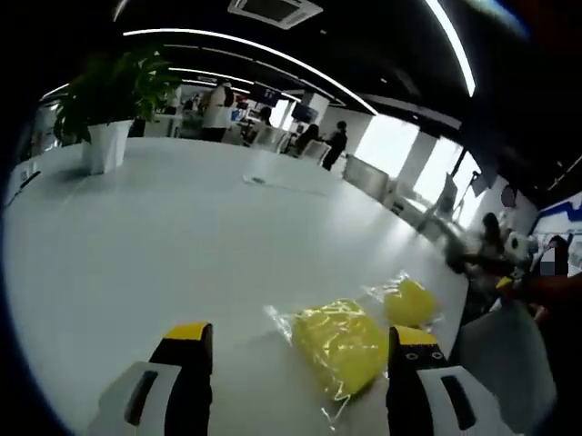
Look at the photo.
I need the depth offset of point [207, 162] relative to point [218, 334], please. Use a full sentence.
The depth gap between point [218, 334] and the farther point [207, 162] is 37.4 centimeters.

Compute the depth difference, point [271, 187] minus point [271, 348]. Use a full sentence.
The depth of point [271, 187] minus the depth of point [271, 348] comes out to 35.6 centimeters.

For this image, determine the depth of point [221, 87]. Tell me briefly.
The camera's distance to point [221, 87] comes out to 174.5 centimeters.

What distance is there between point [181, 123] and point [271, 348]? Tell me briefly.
Going straight from point [181, 123] to point [271, 348] covers 320.1 centimeters.

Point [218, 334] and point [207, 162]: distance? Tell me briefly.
Going straight from point [218, 334] to point [207, 162] covers 54.2 centimeters.

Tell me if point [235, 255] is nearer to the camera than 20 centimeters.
No.

